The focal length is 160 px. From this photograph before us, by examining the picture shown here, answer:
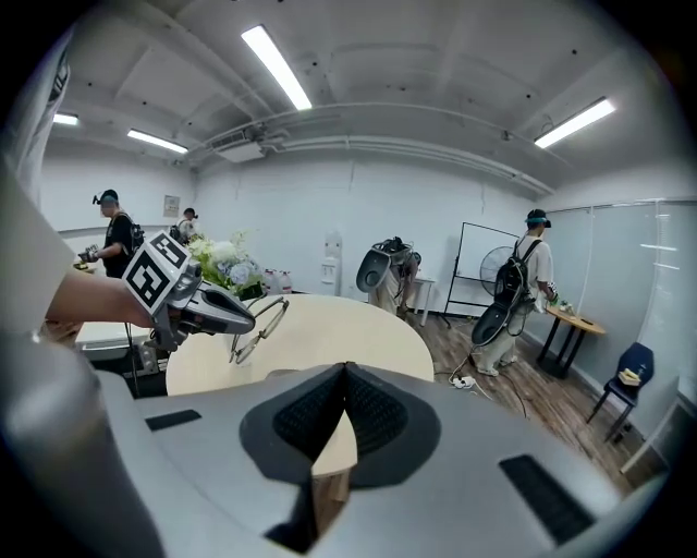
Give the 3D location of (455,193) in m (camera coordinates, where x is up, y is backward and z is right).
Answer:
(1.498, -2.308, 1.811)

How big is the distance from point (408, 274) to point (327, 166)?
2359 millimetres

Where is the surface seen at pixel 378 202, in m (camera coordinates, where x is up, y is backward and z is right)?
(1.327, -2.562, 0.495)

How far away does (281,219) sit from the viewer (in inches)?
113.43

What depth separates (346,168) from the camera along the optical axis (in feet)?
8.214

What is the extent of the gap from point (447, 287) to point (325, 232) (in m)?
2.358

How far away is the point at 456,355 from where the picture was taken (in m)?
1.662

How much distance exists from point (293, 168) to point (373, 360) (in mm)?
3363

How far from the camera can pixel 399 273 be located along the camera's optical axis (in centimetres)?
166.0

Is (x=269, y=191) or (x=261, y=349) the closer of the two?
(x=261, y=349)

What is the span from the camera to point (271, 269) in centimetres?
314.1

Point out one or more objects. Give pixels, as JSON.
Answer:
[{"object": "held glasses", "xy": [261, 331]}]

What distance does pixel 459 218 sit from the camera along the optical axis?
239.0 cm

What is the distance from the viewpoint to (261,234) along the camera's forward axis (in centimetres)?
301.4

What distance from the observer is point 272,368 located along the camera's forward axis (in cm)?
43.1

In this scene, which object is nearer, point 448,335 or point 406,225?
point 448,335

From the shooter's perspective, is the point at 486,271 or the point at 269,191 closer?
the point at 486,271

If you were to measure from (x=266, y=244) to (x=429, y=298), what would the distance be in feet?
10.160
